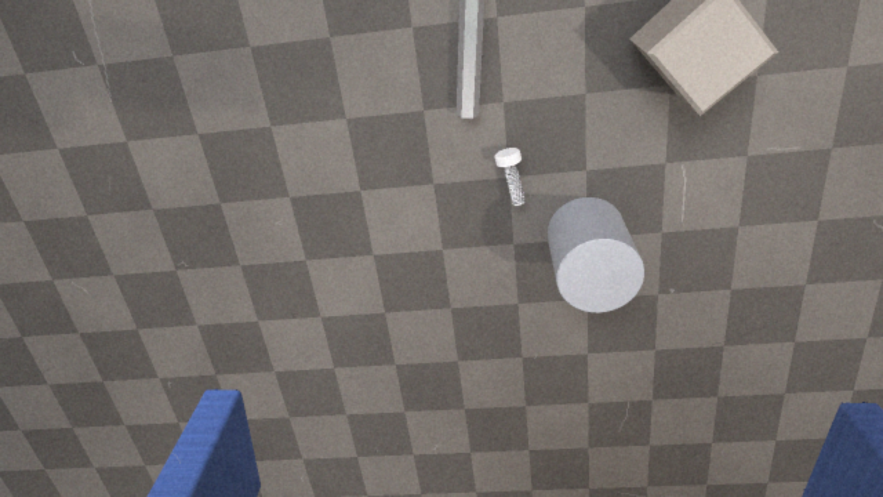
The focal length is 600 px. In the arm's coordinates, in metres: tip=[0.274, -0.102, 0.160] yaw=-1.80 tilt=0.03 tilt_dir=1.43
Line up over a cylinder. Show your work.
Cylinder: at (593, 256)
Where the gripper would land: (501, 115)
Gap right in the image ≈ 0.033 m
Gap up in the image ≈ -0.039 m
Image right, in the arm's axes = (cos(yaw), sin(yaw)) = (cos(-1.80), sin(-1.80)) = (-0.227, -0.974)
Image up, in the arm's axes = (-sin(yaw), cos(yaw)) = (0.974, -0.227)
Move = gap right * image right + gap up * image up = 0.033 * (-0.227, -0.974) + (-0.039) * (0.974, -0.227) = (-0.045, -0.023) m
New position = tip + move = (0.274, -0.102) + (-0.045, -0.023) = (0.229, -0.125) m
Distance to move = sqrt((-0.045)^2 + (-0.023)^2) = 0.051 m
Lined up to begin with (within 0.02 m)? 0.051 >= 0.02, so no
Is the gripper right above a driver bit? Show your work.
Driver bit: at (469, 58)
Where the gripper would land: (501, 115)
Gap right in the image ≈ -0.011 m
Gap up in the image ≈ 0.021 m
Image right, in the arm's axes = (cos(yaw), sin(yaw)) = (cos(-1.80), sin(-1.80)) = (-0.227, -0.974)
Image up, in the arm's axes = (-sin(yaw), cos(yaw)) = (0.974, -0.227)
Move = gap right * image right + gap up * image up = -0.011 * (-0.227, -0.974) + 0.021 * (0.974, -0.227) = (0.023, 0.006) m
New position = tip + move = (0.274, -0.102) + (0.023, 0.006) = (0.297, -0.096) m
Distance to move = sqrt(0.023^2 + 0.006^2) = 0.024 m
Lined up (within 0.02 m)? 0.024 >= 0.02, so no
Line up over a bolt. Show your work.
Bolt: at (512, 173)
Where the gripper would land: (501, 115)
Gap right in the image ≈ 0.005 m
Gap up in the image ≈ -0.020 m
Image right, in the arm's axes = (cos(yaw), sin(yaw)) = (cos(-1.80), sin(-1.80)) = (-0.227, -0.974)
Image up, in the arm's axes = (-sin(yaw), cos(yaw)) = (0.974, -0.227)
Move = gap right * image right + gap up * image up = 0.005 * (-0.227, -0.974) + (-0.020) * (0.974, -0.227) = (-0.021, 0.000) m
New position = tip + move = (0.274, -0.102) + (-0.021, 0.000) = (0.253, -0.102) m
Distance to move = sqrt((-0.021)^2 + 0.000^2) = 0.021 m
Lined up to begin with (within 0.02 m)? 0.021 >= 0.02, so no
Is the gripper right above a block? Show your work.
Block: at (704, 49)
Where the gripper would land: (501, 115)
Gap right in the image ≈ 0.058 m
Gap up in the image ≈ 0.028 m
Image right, in the arm's axes = (cos(yaw), sin(yaw)) = (cos(-1.80), sin(-1.80)) = (-0.227, -0.974)
Image up, in the arm's axes = (-sin(yaw), cos(yaw)) = (0.974, -0.227)
Move = gap right * image right + gap up * image up = 0.058 * (-0.227, -0.974) + 0.028 * (0.974, -0.227) = (0.014, -0.063) m
New position = tip + move = (0.274, -0.102) + (0.014, -0.063) = (0.288, -0.165) m
Distance to move = sqrt(0.014^2 + (-0.063)^2) = 0.065 m
Lined up (within 0.02 m)? 0.065 >= 0.02, so no
